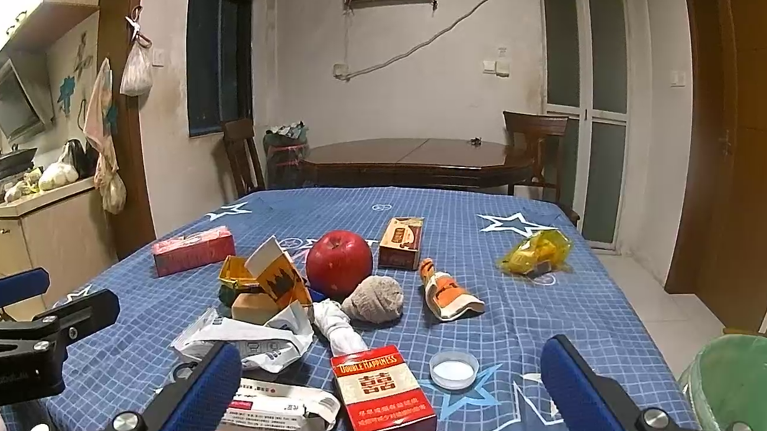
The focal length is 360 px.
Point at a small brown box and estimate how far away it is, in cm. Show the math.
Pixel: (400, 244)
Edges: (381, 240), (420, 244)
Apparent size = sqrt((420 - 381)**2 + (244 - 240)**2) = 39 px
Actual size ~ 5.6 cm
Depth = focal length * actual size / apparent size = 360 * 5.6 / 39 = 51.7 cm
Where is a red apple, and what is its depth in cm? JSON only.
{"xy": [341, 257], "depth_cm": 40.4}
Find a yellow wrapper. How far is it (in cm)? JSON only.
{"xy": [541, 254], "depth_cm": 45.9}
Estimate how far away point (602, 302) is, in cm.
39.1
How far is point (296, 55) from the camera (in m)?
2.38
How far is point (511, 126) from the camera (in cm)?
212.6
